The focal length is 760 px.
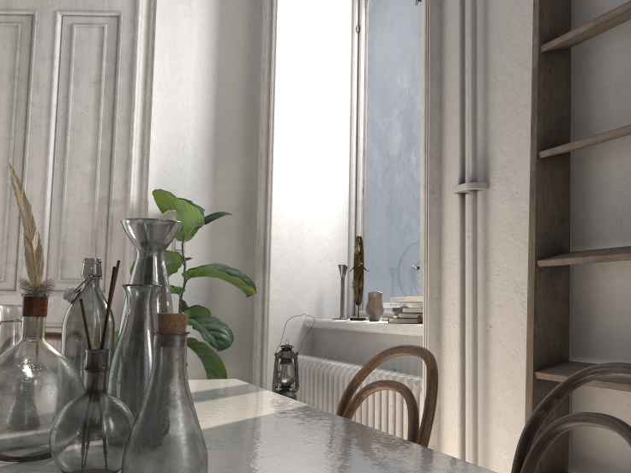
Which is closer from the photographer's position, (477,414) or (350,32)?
(477,414)

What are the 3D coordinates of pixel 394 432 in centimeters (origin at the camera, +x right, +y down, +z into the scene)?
(30, 74, 287)

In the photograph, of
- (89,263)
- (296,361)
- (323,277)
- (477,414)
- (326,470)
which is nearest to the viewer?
(326,470)

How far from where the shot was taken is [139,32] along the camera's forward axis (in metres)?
4.38

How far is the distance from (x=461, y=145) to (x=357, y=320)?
1.65 meters

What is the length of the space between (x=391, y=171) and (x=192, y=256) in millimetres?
1265

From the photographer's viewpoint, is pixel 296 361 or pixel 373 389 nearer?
pixel 373 389

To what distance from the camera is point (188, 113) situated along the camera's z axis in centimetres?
445

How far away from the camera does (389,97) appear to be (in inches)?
158

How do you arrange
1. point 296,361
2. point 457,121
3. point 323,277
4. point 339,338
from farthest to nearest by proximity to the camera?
point 323,277 → point 339,338 → point 296,361 → point 457,121

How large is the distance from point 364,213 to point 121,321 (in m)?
2.89

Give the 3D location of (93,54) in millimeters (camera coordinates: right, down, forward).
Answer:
(-1264, -1043, 4421)

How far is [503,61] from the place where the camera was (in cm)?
210

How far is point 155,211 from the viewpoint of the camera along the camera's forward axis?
4344 millimetres

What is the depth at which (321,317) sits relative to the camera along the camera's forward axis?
4242 millimetres

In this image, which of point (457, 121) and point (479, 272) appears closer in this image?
point (479, 272)

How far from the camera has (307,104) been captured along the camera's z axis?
4.32 metres

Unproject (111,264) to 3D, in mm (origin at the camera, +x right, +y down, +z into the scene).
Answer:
(-1125, 153, 4278)

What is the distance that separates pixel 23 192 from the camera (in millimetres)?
1227

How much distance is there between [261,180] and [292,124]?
360 mm

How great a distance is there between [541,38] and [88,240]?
3.15 m

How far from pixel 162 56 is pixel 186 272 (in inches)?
52.5

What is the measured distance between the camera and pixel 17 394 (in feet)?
3.51
